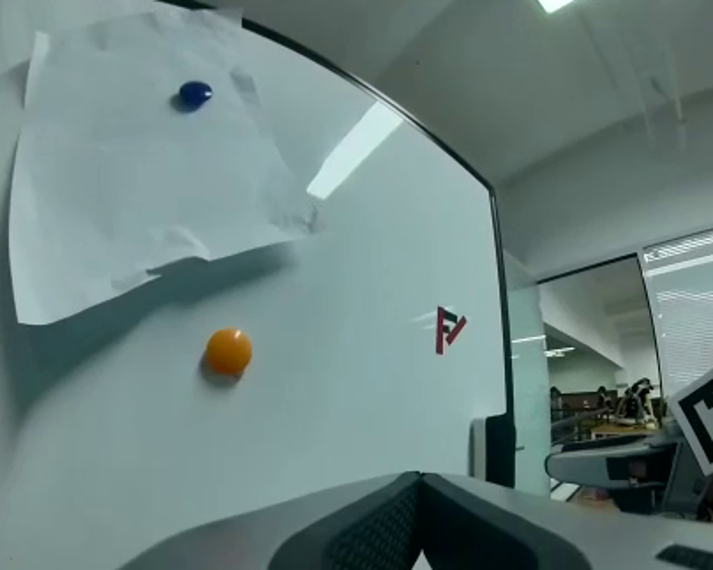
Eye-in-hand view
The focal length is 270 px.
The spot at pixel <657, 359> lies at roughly 1066 mm from the camera.
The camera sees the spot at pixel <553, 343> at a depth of 2038 mm.
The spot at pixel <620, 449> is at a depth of 121 mm.
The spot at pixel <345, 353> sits 224 mm from the camera.
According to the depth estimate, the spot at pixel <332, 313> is 231 mm from the camera.
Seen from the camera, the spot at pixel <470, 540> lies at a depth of 53 mm.
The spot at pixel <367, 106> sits 350 mm from the camera.
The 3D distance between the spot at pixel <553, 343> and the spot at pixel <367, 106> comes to 2603 mm.
